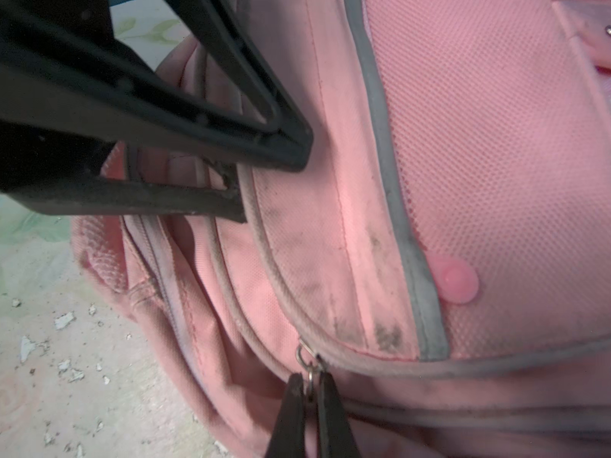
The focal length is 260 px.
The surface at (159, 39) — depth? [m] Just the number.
0.325
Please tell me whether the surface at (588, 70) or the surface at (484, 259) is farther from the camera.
surface at (588, 70)
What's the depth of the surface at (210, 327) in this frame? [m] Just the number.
0.108
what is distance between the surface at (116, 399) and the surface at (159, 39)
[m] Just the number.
0.362
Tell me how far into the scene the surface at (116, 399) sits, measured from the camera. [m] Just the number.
0.149
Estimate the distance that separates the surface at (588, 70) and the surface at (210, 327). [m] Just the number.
0.191
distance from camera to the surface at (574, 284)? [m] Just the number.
0.082
